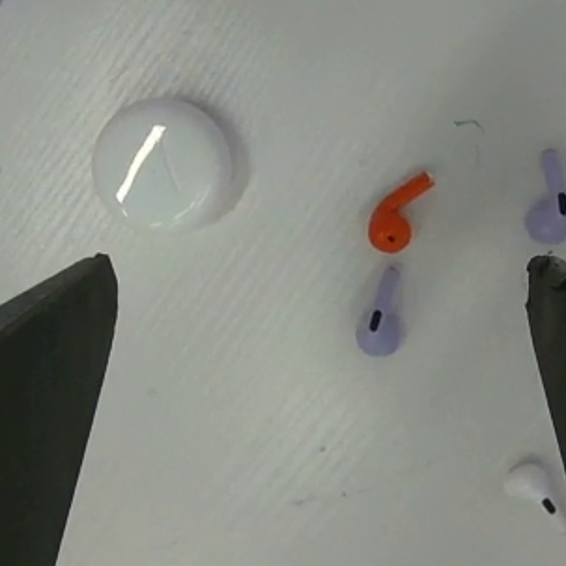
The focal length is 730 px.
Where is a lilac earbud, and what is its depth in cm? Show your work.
Location: (380, 331)
Edges: (380, 279), (380, 355)
Apparent span = 355 − 279 = 76 px
Physical span ≈ 2.8 cm
Depth = focal length × physical span / apparent span = 730 × 2.8 / 76 = 26.9 cm
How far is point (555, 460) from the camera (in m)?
0.277
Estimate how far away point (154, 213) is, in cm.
25.4
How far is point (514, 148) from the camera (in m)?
0.261
